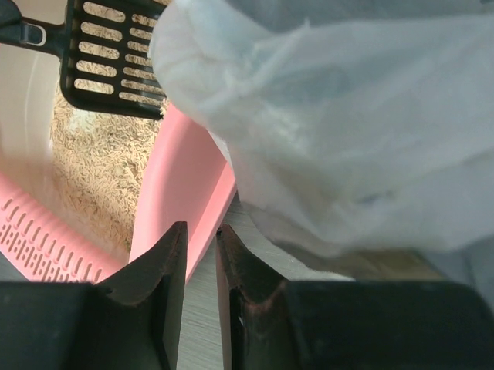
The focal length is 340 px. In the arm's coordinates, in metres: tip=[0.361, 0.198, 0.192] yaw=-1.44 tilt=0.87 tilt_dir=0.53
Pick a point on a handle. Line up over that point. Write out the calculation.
Handle: at (34, 35)
Going straight down, the gripper lands at: (277, 194)
Error right in the picture ≈ -0.159 m
Error up in the picture ≈ 0.124 m
Picture right, in the arm's axes = (cos(yaw), sin(yaw)) = (cos(-1.44), sin(-1.44)) = (0.130, -0.991)
Picture up, in the arm's axes = (-sin(yaw), cos(yaw)) = (0.991, 0.130)
Move = error right × picture right + error up × picture up = -0.159 × (0.130, -0.991) + 0.124 × (0.991, 0.130) = (0.102, 0.174) m
Goal = tip + move = (0.361, 0.198) + (0.102, 0.174) = (0.463, 0.372) m
Length of the move = √(0.102² + 0.174²) = 0.202 m
Lined up already (within 0.02 m)? 0.202 ≥ 0.02, so no
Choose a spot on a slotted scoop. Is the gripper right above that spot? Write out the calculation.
Slotted scoop: at (98, 42)
Going straight down, the gripper lands at: (277, 194)
Error right in the picture ≈ -0.135 m
Error up in the picture ≈ 0.128 m
Picture right, in the arm's axes = (cos(yaw), sin(yaw)) = (cos(-1.44), sin(-1.44)) = (0.130, -0.991)
Picture up, in the arm's axes = (-sin(yaw), cos(yaw)) = (0.991, 0.130)
Move = error right × picture right + error up × picture up = -0.135 × (0.130, -0.991) + 0.128 × (0.991, 0.130) = (0.109, 0.150) m
Goal = tip + move = (0.361, 0.198) + (0.109, 0.150) = (0.470, 0.348) m
Length of the move = √(0.109² + 0.150²) = 0.185 m
Lined up (within 0.02 m)? 0.185 ≥ 0.02, so no
